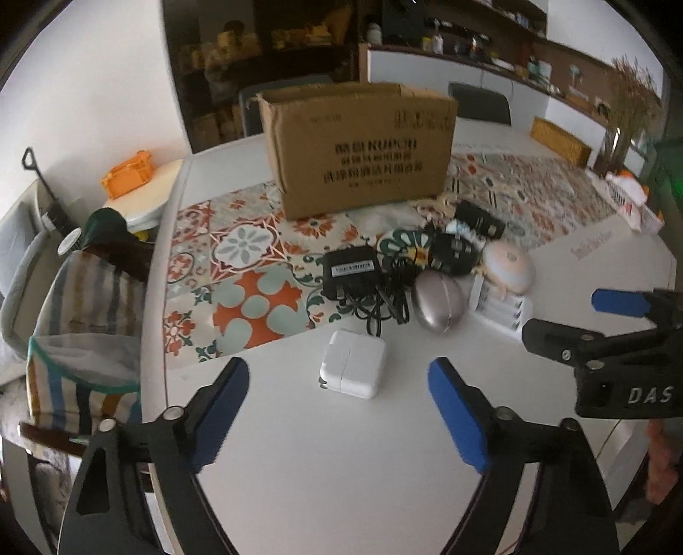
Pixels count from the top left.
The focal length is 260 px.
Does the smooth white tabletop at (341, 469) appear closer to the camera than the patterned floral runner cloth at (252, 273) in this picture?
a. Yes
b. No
a. Yes
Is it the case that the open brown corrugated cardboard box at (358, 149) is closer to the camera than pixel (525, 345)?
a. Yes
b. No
b. No
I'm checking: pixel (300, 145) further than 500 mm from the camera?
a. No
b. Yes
a. No
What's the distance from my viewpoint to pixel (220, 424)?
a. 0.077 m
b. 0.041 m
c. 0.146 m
a. 0.077 m
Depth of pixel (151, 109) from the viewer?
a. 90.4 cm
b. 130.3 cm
a. 90.4 cm
